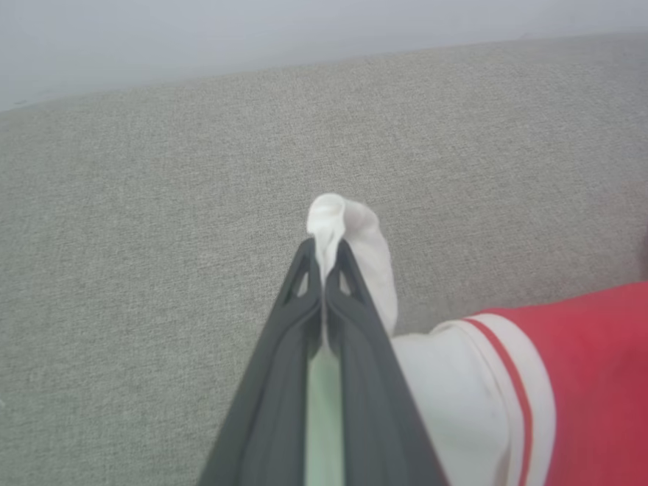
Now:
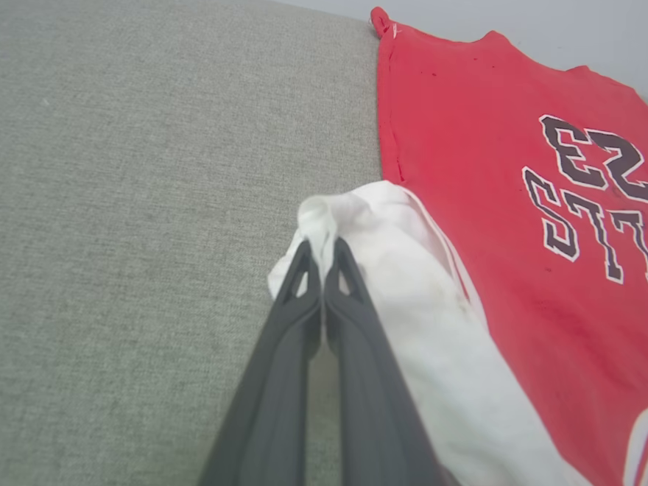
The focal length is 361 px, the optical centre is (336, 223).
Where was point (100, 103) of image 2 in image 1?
[57, 377]
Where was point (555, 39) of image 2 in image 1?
out of view
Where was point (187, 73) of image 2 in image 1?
[136, 282]
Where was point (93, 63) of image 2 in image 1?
[32, 310]
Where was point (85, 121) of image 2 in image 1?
[50, 414]
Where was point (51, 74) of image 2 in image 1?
out of view
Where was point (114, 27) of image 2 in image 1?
[39, 234]
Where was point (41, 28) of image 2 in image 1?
out of view
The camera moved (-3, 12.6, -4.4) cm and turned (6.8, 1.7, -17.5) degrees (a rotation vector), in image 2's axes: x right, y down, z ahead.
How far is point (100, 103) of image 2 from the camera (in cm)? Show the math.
Match in image 1: (57, 377)
Lens distortion: too large to triangulate
Estimated depth ~ 21.4 cm
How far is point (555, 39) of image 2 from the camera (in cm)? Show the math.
Match in image 1: out of view, so can't triangulate
Estimated depth ~ 57.9 cm
